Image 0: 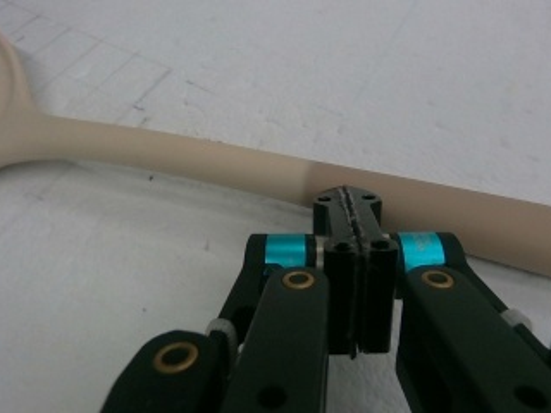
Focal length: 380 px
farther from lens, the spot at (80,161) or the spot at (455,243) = spot at (80,161)
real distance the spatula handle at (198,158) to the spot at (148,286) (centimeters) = 4.0
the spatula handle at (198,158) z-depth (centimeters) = 11.7
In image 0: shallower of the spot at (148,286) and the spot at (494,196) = spot at (494,196)
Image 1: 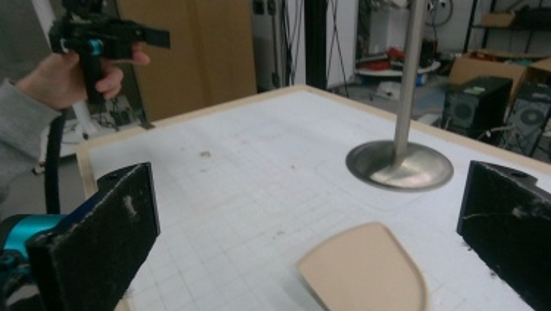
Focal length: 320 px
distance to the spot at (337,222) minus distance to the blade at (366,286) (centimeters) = 9.8
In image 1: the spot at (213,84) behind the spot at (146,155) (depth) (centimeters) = 149.6
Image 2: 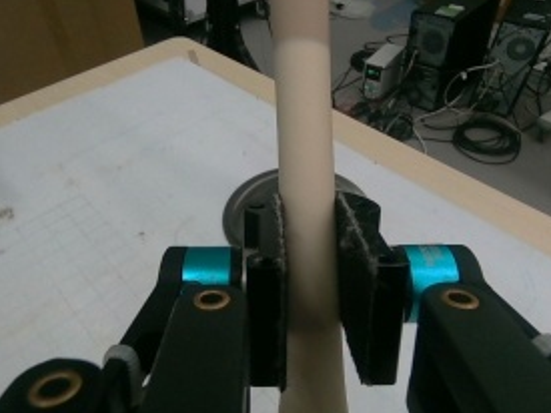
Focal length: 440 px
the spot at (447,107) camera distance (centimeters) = 168.1
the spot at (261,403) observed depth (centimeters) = 30.0
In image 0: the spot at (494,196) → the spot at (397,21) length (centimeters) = 11.3
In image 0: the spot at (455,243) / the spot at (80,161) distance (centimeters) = 12.4
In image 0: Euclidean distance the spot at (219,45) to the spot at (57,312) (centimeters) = 12.0
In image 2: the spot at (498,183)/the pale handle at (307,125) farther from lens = spot at (498,183)
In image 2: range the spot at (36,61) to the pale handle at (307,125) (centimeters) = 202.2
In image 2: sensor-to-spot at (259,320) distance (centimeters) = 7.7
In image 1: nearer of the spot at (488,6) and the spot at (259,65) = spot at (259,65)
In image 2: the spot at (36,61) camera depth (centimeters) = 176.5
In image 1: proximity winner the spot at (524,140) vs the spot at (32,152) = spot at (32,152)
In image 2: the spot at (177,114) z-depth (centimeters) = 57.1
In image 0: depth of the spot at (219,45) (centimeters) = 16.4
